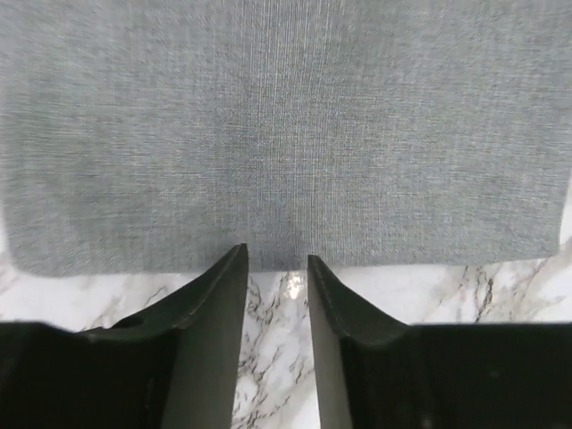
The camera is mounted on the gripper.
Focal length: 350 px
The spot at pixel (60, 246) further away than the spot at pixel (511, 296)? Answer in JSON.
Answer:
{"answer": false}
Depth reading at the spot at pixel (77, 245)? Use m. Answer in JSON.
Answer:
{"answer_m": 0.165}
Depth estimate for the spot at pixel (89, 180), please. Use m. Answer in JSON.
Answer:
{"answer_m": 0.157}
Using depth, how far is the spot at pixel (60, 246) from the spot at pixel (179, 54)? Use m. Answer in JSON.
Answer:
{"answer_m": 0.105}
How far does the spot at pixel (179, 54) lie from the point of view of this shot? Use m. Answer in JSON.
Answer:
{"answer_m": 0.145}
Tell me how far into the scene the spot at pixel (31, 237) sits, measured from the camera. Use m. Answer in JSON.
Answer:
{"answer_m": 0.162}
So how far away from us is the spot at pixel (248, 102) in this picture? Use m. Answer in JSON.
Answer:
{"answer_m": 0.154}
